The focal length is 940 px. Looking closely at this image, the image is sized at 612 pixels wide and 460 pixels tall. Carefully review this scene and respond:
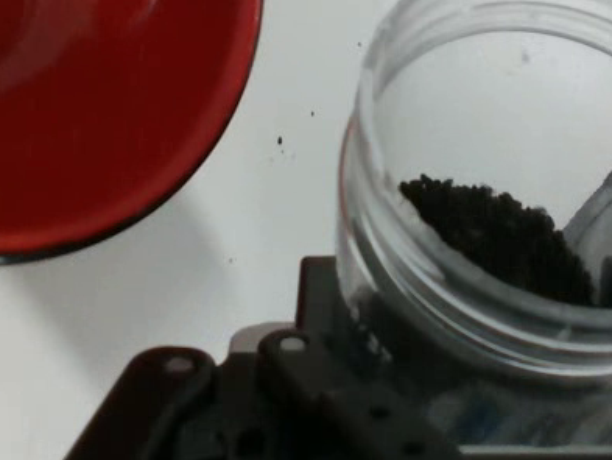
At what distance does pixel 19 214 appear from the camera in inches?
9.22

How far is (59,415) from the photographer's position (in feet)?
1.01

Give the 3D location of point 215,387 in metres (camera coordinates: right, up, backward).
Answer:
(-0.014, -0.024, -0.144)

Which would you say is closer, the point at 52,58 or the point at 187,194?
the point at 52,58

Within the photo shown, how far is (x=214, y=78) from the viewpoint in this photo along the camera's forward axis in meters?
0.27

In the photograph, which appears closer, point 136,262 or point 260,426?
point 260,426

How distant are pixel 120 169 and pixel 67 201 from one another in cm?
1.8

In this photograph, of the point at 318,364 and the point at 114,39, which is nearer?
the point at 318,364

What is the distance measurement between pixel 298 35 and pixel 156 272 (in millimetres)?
109

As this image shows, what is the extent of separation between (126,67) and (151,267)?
0.08m

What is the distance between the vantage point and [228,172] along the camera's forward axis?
346 millimetres

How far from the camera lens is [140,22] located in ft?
0.91

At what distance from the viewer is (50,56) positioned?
0.28 meters

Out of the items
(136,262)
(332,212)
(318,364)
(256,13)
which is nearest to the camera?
(318,364)

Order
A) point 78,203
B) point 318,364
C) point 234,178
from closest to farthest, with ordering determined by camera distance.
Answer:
point 318,364 → point 78,203 → point 234,178

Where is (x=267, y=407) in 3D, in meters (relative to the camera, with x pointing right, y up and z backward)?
(-0.006, -0.026, -0.141)

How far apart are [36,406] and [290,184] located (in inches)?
4.95

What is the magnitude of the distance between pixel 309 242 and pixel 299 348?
0.24 metres

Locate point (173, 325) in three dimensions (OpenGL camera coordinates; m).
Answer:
(-0.047, -0.034, -0.337)

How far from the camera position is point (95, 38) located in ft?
0.93

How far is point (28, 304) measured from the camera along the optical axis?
298mm

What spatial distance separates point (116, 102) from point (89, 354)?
0.298 ft

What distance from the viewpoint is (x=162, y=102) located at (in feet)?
0.88
